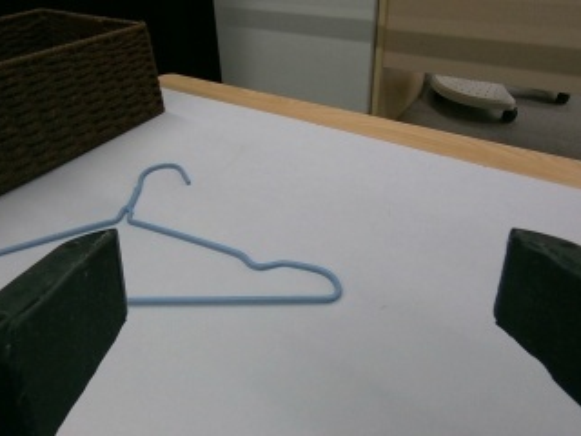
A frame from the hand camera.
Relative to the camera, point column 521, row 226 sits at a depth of 33.6 centimeters.
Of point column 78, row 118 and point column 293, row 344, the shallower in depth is point column 293, row 344.
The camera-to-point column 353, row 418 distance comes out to 21.9 centimeters.
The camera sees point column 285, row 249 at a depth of 32.8 centimeters.
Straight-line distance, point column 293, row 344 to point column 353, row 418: 5.8 centimeters.
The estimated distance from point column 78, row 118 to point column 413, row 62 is 123.8 centimeters.
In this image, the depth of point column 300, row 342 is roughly 25.9 centimeters.
